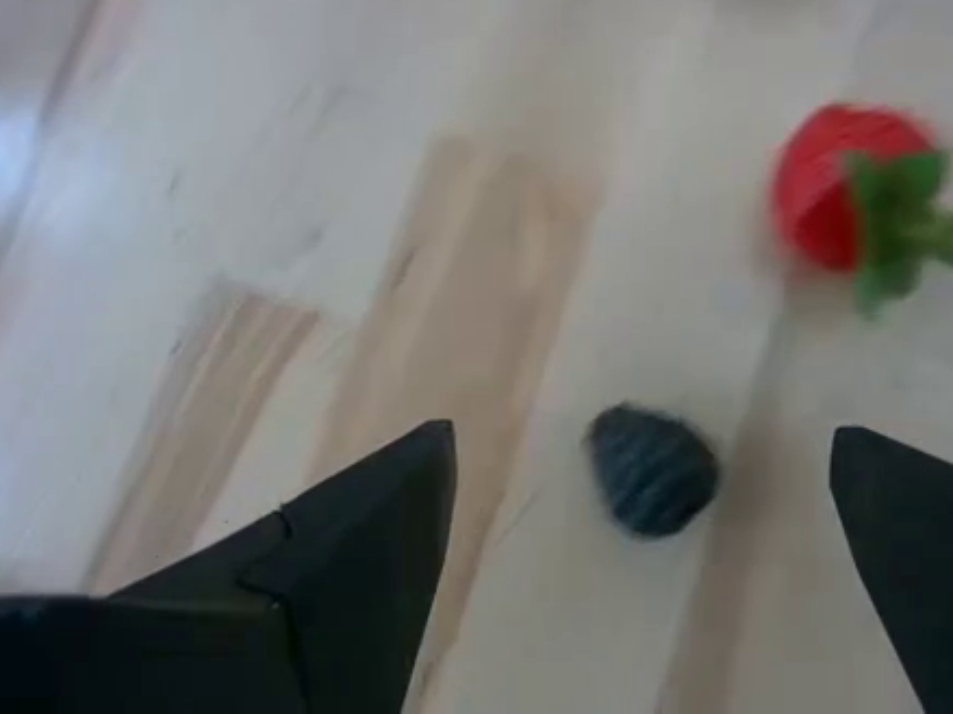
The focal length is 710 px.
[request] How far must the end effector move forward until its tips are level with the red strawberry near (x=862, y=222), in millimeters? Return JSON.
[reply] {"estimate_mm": 31}
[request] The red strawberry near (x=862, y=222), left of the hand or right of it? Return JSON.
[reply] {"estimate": "right"}
